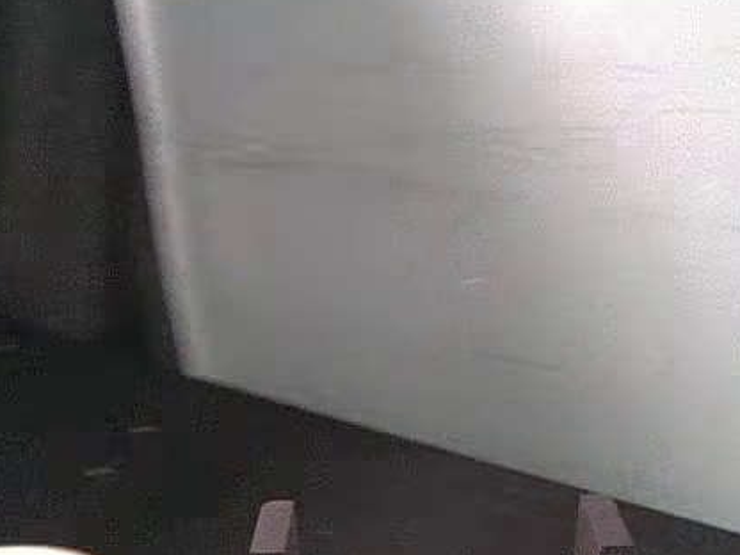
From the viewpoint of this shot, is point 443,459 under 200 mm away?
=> no
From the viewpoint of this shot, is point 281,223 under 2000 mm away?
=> yes
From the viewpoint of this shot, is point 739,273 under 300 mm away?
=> no
